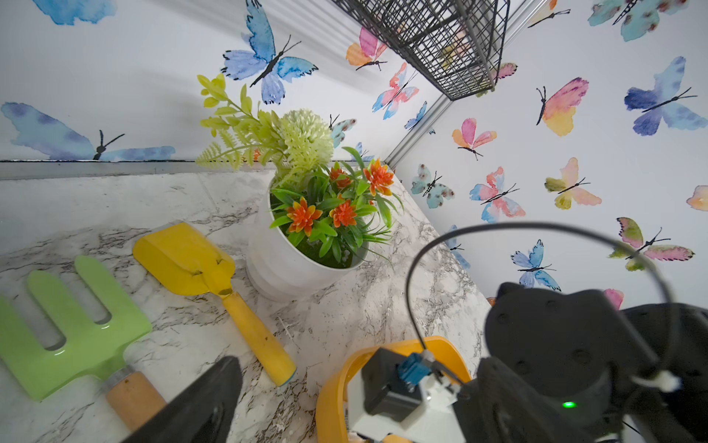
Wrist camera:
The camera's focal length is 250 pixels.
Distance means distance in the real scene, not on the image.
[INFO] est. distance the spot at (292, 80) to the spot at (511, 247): 71.3cm
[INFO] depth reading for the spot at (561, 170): 64.4cm
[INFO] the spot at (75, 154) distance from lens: 27.3cm
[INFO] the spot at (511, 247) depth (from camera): 73.8cm
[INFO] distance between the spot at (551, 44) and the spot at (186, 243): 86.8cm
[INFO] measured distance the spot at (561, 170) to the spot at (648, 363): 69.7cm
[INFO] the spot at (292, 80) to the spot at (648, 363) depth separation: 27.1cm
